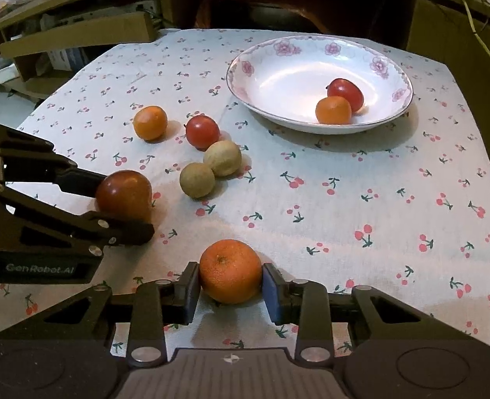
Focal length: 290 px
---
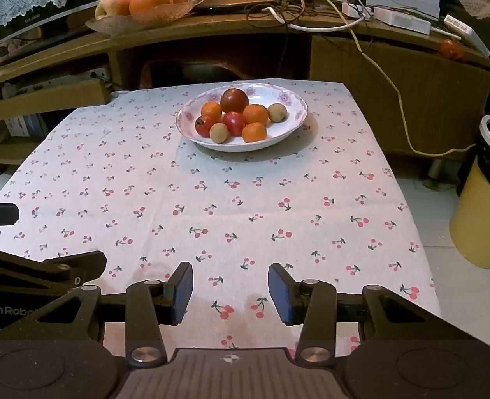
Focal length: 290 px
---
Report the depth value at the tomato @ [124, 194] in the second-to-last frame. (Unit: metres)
Estimated at 0.175 m.

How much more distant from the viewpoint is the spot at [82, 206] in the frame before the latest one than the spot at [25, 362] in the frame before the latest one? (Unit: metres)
The spot at [82, 206] in the frame before the latest one sits 0.176 m further back.

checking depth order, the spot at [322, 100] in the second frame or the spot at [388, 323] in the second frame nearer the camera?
That would be the spot at [388, 323] in the second frame.

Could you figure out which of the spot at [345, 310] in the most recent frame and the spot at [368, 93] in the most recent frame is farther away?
Looks like the spot at [368, 93] in the most recent frame.

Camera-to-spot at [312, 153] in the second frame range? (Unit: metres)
It's about 0.357 m away.

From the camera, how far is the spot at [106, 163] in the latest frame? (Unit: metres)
About 0.380 m from the camera.

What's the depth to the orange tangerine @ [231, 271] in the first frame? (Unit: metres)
I'd estimate 0.130 m.

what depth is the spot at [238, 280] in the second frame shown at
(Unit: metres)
The depth is 0.238 m.

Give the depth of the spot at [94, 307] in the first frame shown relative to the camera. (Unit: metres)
The camera is 0.071 m from the spot at [94, 307] in the first frame shown.

